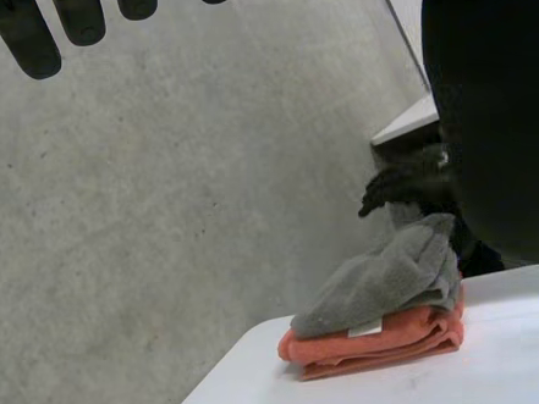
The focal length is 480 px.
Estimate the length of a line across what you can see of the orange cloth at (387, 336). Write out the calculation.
Physical size ≈ 22.2 cm
Edges: (286, 360), (461, 319)
Apparent size = sqrt((461 - 286)^2 + (360 - 319)^2) = 180 px
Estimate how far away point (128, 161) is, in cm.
84.8
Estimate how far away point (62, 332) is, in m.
0.658
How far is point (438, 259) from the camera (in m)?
0.542
